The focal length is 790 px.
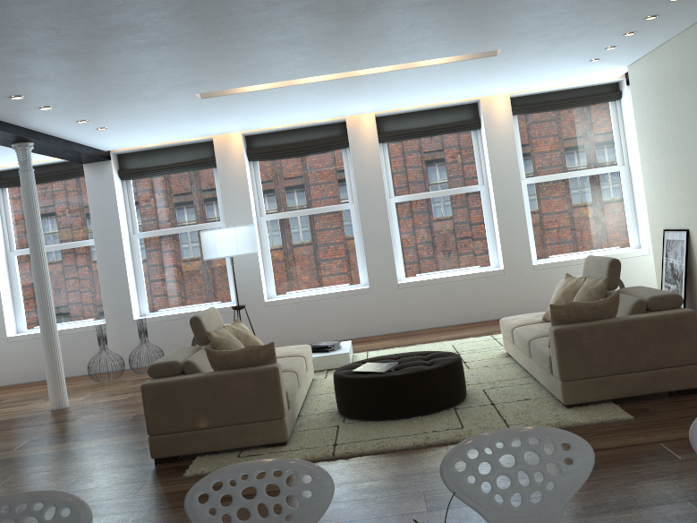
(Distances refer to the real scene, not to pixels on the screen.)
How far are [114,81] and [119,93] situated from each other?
495mm

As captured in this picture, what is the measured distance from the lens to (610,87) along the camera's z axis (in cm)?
1091

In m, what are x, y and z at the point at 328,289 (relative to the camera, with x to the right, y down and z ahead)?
(-0.28, 0.39, 11.19)

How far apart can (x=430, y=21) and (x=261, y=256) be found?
567cm

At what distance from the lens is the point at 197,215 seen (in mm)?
11247

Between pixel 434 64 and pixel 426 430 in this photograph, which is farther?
pixel 434 64

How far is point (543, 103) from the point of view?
10.9m

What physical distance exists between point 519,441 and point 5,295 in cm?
849

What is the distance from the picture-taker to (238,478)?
90.7 inches

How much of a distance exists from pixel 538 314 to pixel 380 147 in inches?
162

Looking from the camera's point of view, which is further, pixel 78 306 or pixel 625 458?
pixel 78 306

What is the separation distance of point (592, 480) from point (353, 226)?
286 inches

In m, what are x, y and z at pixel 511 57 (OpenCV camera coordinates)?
(1.67, -2.08, 8.06)

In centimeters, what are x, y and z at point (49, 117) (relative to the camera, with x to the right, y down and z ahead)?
(-297, -143, 785)

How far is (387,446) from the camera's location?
208 inches

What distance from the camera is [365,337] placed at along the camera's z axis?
1089 centimetres

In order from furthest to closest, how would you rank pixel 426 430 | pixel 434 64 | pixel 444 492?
pixel 434 64, pixel 426 430, pixel 444 492

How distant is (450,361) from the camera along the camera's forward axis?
6.20 m

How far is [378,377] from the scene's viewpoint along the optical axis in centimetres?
598

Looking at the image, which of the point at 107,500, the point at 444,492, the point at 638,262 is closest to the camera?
the point at 444,492

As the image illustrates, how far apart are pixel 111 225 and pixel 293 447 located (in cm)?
630

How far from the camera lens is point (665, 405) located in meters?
5.42

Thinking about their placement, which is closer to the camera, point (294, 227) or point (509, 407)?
point (509, 407)
